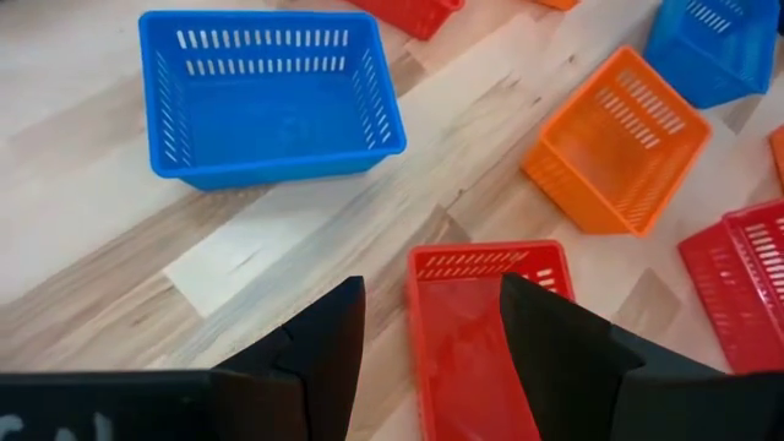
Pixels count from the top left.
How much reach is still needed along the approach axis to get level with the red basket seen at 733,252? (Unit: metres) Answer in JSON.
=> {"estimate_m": 0.21}
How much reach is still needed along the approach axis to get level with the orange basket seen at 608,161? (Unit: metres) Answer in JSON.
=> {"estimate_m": 0.30}
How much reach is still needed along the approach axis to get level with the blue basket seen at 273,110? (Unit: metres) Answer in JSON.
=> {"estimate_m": 0.23}
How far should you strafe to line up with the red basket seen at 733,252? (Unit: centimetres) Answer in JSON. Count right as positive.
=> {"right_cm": 28}
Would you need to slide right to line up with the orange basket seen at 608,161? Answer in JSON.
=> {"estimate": true}
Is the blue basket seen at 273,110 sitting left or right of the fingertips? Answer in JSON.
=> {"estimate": "left"}
